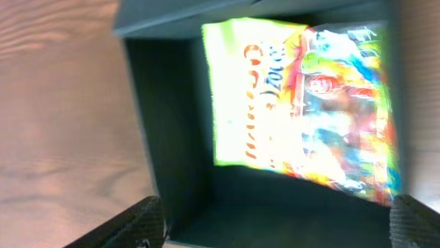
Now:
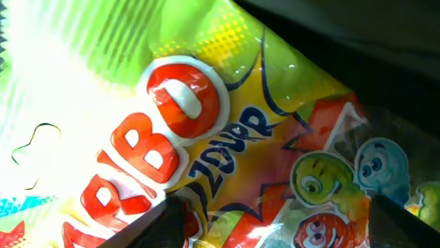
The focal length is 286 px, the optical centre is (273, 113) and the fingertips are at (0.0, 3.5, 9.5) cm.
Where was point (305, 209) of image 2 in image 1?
[310, 76]
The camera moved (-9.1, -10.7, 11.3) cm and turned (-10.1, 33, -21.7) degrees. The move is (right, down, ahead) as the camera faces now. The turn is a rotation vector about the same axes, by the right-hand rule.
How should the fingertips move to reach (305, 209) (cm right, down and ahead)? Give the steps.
Same point in image 1: (310, 76)
Lens distortion: small
With the camera's turn undone = (310, 76) rotated by (10.1, -33, 21.7) degrees = (162, 2)
Shift in y = 2 − 209 = -207 px
Pixels from centre = 2 − 113 = -111 px
Depth = (focal length × move down − pixels from centre × move ahead) / shift = (286 × (-10.7) − (-111) × 11.3) / (-207) = (-3060.2 − (-1254.3)) / (-207) = -1805.9 / (-207) = 8.7 cm
Right of the camera = (x − centre x) × depth / focal length = (305 − 273) × 8.7 / 286 = 1.0 cm
Down from the camera = (y − centre y) × depth / focal length = (209 − 113) × 8.7 / 286 = 2.9 cm
From the fingertips = (right, down, depth) − fingertips = (1.0, 2.9, 8.7) − (0.0, 3.5, 9.5) = (1.0, -0.6, -0.8) cm
Would the fingertips close on that exact spot? yes
